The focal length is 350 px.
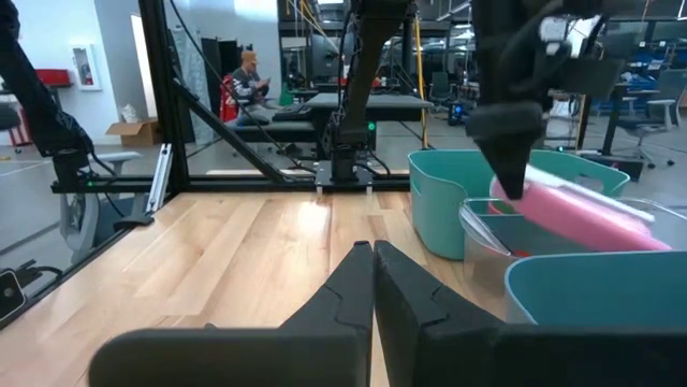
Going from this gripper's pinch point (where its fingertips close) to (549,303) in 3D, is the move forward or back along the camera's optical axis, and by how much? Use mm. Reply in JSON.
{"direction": "forward", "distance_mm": 162}

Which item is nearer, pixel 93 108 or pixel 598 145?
pixel 598 145

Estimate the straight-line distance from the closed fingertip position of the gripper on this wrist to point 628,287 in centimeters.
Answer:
27.5

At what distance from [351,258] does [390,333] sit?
20mm

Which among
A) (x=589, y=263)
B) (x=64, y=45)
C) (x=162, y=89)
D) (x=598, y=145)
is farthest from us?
(x=64, y=45)

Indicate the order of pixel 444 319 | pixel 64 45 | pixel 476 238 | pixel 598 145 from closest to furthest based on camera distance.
1. pixel 444 319
2. pixel 476 238
3. pixel 598 145
4. pixel 64 45

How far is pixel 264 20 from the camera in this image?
472.8cm

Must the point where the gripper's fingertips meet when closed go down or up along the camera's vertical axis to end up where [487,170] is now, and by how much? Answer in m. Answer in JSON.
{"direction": "up", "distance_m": 0.064}

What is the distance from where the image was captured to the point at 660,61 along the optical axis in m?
3.98

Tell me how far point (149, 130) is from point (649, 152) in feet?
20.87

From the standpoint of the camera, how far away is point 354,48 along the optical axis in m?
0.58

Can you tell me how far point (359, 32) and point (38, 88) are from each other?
24.99 inches

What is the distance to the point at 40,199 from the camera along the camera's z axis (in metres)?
3.10

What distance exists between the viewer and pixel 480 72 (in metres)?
0.33

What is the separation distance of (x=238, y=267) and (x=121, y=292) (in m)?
0.14

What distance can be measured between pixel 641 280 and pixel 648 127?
14.689 feet

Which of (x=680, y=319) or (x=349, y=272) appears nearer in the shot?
(x=349, y=272)

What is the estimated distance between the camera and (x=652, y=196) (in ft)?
9.58

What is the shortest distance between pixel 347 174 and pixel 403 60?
110.5cm

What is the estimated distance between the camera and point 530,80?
1.025 ft

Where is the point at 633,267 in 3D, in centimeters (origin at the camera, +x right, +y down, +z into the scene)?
(22.6, 5.5, 26.7)

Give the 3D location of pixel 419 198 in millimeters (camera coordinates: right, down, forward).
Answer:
(113, 3, 505)

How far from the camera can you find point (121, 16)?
15.028 feet

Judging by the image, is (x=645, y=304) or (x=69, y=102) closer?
(x=645, y=304)

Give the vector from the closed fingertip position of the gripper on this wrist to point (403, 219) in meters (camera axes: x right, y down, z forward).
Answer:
(0.102, 0.024, 0.526)

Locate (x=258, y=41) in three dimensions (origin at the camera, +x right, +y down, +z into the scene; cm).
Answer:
(-116.3, -216.2, 485.0)

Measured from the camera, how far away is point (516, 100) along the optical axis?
319mm
